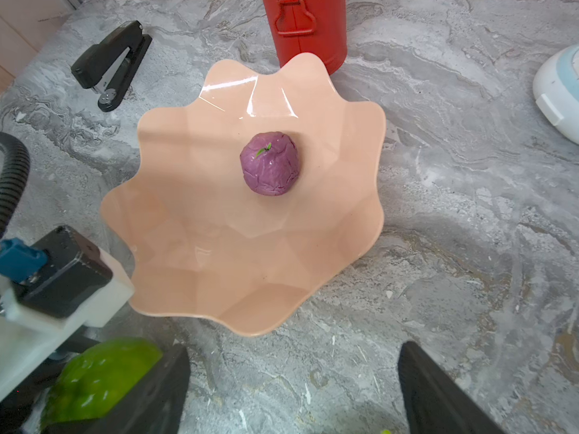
1. Turning the image 90 degrees counterclockwise, in which half would the salmon-pink fruit bowl at pixel 193,202 land, top or bottom?
bottom
2. If this photo were printed on thin paper and viewed from the front, which side would the bumpy lime-green fruit at pixel 101,378 be on, left or right?
left
3. Counting objects from the left edge of the photo, would the bumpy lime-green fruit at pixel 101,378 be counted before the small purple fruit at pixel 270,163?
yes
